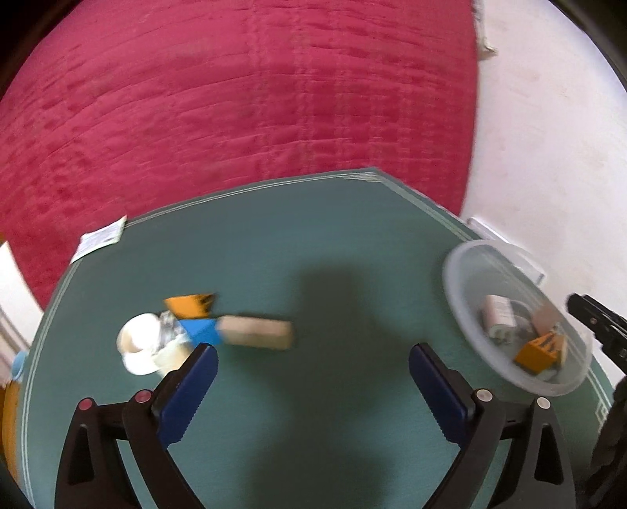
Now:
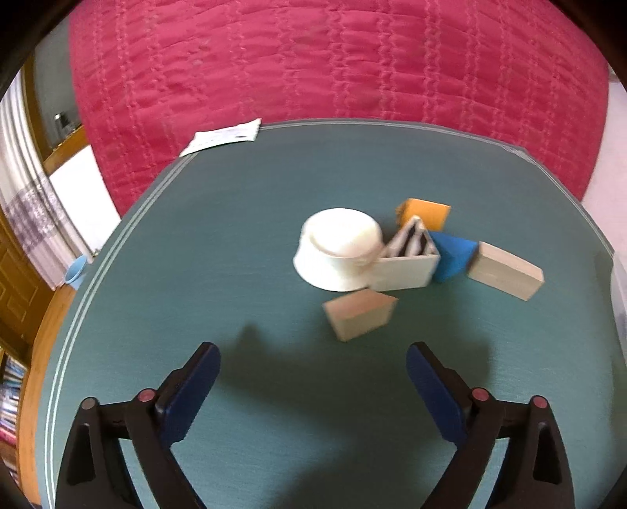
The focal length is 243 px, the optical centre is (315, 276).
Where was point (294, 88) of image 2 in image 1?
[147, 180]
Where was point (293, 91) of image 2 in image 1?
[147, 183]
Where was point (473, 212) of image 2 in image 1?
[260, 275]
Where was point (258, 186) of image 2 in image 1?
[112, 294]
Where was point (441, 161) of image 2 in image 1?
[253, 226]
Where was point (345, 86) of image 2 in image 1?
[187, 167]
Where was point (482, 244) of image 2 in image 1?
[223, 318]
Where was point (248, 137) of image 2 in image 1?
[114, 239]
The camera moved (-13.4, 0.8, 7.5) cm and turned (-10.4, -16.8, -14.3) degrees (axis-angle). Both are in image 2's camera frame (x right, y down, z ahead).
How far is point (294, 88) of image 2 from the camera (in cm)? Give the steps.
Same point in image 1: (147, 180)
Lens distortion: too large to triangulate
Estimated depth ≈ 38.2 cm
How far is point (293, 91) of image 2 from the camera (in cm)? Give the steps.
Same point in image 1: (147, 183)
Lens distortion: too large to triangulate
Estimated depth ≈ 38.7 cm
